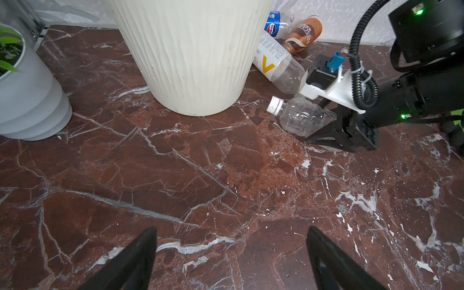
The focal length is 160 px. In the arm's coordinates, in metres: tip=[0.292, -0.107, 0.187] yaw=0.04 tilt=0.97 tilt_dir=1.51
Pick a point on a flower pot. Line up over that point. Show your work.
Flower pot: at (192, 40)
Going straight down, the gripper lands at: (212, 238)
Offset right in the image ≈ -0.041 m
Offset up in the image ≈ 0.190 m
Image right, in the arm's axes = (cos(yaw), sin(yaw)) = (cos(0.04), sin(0.04)) = (0.999, 0.040)
Image up, in the arm's axes = (-sin(yaw), cos(yaw)) = (-0.040, 0.999)
Move = offset right · image right + offset up · image up = -0.041 · (0.999, 0.040) + 0.190 · (-0.040, 0.999) = (-0.049, 0.188) m
Goal = tip + move = (0.292, -0.107) + (-0.049, 0.188) = (0.243, 0.081) m
Distance to move = √((-0.049)² + 0.188²) = 0.194 m
Lined up before the move (within 0.02 m)? 0.194 ≥ 0.02, so no
